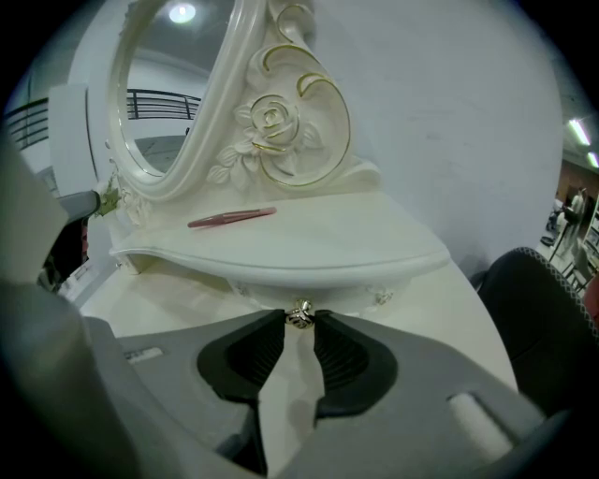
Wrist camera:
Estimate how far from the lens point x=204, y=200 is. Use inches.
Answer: Close to 8.7 in.
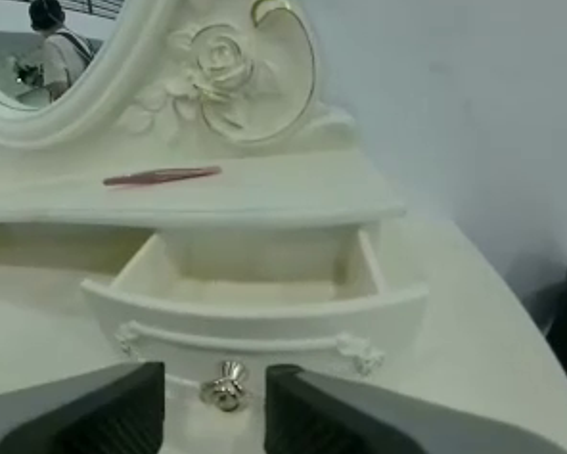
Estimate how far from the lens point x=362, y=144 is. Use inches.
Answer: Close to 11.9 in.
